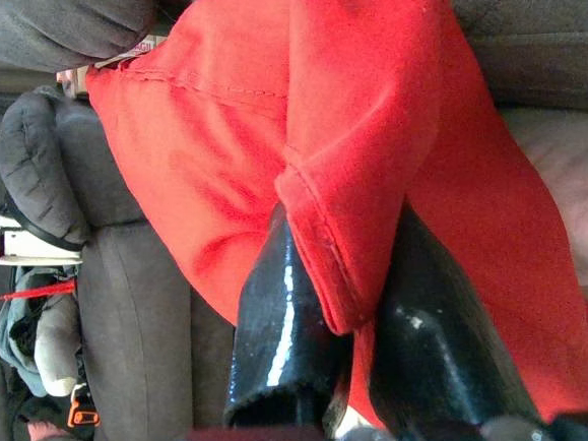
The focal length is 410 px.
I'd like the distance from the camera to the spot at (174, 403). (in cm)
100.9
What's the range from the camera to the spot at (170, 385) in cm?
99.2
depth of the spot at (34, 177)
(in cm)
78.6
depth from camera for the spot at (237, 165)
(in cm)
12.1
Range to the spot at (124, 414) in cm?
99.7
